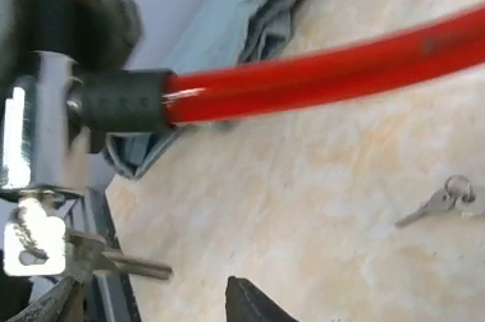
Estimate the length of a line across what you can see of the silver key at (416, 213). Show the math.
Real size: about 2.9 cm
Opposite edges: (395, 224), (452, 195)
Size in pixels = sqrt((452 - 395)^2 + (224 - 195)^2) = 64 px
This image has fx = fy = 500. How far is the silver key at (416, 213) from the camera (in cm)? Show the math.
Distance = focal length * real size / size in pixels = 500 * 2.9 / 64 = 22.7 cm
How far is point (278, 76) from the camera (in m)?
0.117
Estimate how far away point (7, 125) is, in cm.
14.2
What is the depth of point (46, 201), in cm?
14.1
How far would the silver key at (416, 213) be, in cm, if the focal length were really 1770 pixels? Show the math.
Distance = focal length * real size / size in pixels = 1770 * 2.9 / 64 = 80.2 cm
